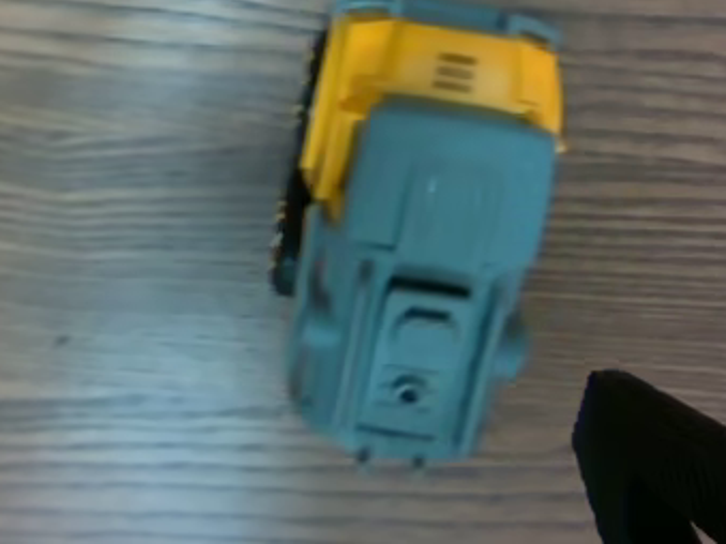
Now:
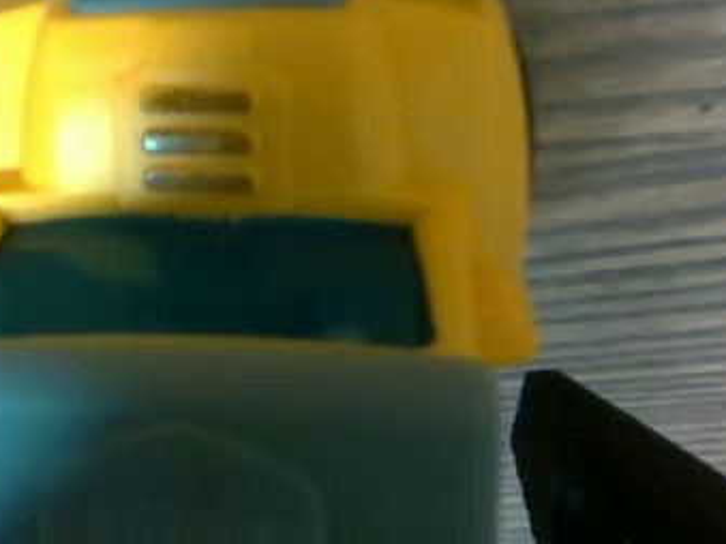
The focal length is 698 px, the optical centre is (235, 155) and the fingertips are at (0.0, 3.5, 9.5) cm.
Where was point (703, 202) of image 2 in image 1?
[635, 195]
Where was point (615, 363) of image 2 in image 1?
[583, 289]
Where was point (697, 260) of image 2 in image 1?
[631, 229]
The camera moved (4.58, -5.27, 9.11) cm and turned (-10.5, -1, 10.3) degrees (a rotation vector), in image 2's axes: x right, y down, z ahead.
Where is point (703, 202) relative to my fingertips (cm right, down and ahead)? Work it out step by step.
Match in image 1: (635, 195)
Lens distortion: small
Corrected for the turn = (635, 195) rotated by (10.5, 1, -10.3) degrees = (647, -9)
Disparity in y = -9 - 202 = -211 px
Pixels from centre = -9 - 155 = -164 px
Depth = (focal length × move down - pixels from centre × move ahead) / disparity = (698 × (-5.27) - (-164) × 9.11) / (-211) = (-3678.46 - (-1494.04)) / (-211) = -2184.42 / (-211) = 10.4 cm
Right of the camera = (x - centre x) × depth / focal length = (703 - 235) × 10.4 / 698 = 7.0 cm
Down from the camera = (y - centre y) × depth / focal length = (202 - 155) × 10.4 / 698 = 0.7 cm
Offset = (right, down, depth) - fingertips = (7.0, 0.7, 10.4) - (0.0, 3.5, 9.5) = (7.0, -2.8, 0.9) cm
Is that point where the fingertips would close? no
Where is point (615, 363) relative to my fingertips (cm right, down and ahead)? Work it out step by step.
Match in image 1: (583, 289)
Lens distortion: small
Corrected for the turn = (583, 289) rotated by (10.5, 1, -10.3) degrees = (602, 96)
Disparity in y = 96 - 363 = -267 px
Pixels from centre = 96 - 155 = -59 px
Depth = (focal length × move down - pixels from centre × move ahead) / disparity = (698 × (-5.27) - (-59) × 9.11) / (-267) = (-3678.46 - (-537.49)) / (-267) = -3140.97 / (-267) = 11.8 cm
Right of the camera = (x - centre x) × depth / focal length = (615 - 235) × 11.8 / 698 = 6.4 cm
Down from the camera = (y - centre y) × depth / focal length = (363 - 155) × 11.8 / 698 = 3.5 cm
Offset = (right, down, depth) - fingertips = (6.4, 3.5, 11.8) - (0.0, 3.5, 9.5) = (6.4, 0.0, 2.3) cm
Is that point where the fingertips would close? no
